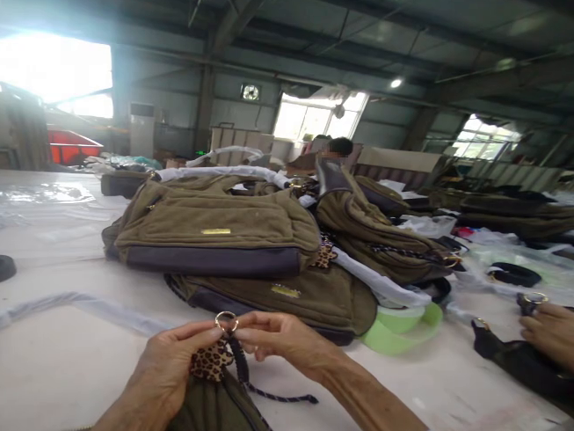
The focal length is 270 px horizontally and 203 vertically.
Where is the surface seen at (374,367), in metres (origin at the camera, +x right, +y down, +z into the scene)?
(0.122, 0.290, 0.408)

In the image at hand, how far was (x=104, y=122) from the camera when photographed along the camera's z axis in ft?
20.688

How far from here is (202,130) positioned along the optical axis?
672.5 cm

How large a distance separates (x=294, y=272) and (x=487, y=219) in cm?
124.2

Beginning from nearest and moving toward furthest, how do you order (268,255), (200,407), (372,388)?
(200,407), (372,388), (268,255)

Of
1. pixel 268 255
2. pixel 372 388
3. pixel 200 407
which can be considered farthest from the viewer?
pixel 268 255

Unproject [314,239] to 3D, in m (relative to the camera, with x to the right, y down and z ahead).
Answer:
(0.036, 0.048, 0.430)

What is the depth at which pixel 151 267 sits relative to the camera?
14.64 inches

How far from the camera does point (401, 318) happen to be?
502mm

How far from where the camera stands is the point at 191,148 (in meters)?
7.756

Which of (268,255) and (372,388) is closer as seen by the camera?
(372,388)

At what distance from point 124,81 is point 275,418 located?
7268 mm

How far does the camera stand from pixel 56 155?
4215 millimetres

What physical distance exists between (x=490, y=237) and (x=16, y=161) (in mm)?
2803

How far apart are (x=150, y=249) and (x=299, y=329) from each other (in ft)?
0.812

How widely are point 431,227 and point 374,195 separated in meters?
0.301

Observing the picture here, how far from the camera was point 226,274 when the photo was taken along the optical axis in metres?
0.385

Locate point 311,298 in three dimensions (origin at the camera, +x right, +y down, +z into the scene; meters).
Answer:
(0.037, 0.172, 0.435)

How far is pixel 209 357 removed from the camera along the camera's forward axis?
26.6cm

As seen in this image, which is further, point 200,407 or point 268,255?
point 268,255

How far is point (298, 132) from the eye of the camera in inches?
333.52

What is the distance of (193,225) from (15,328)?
0.318 meters
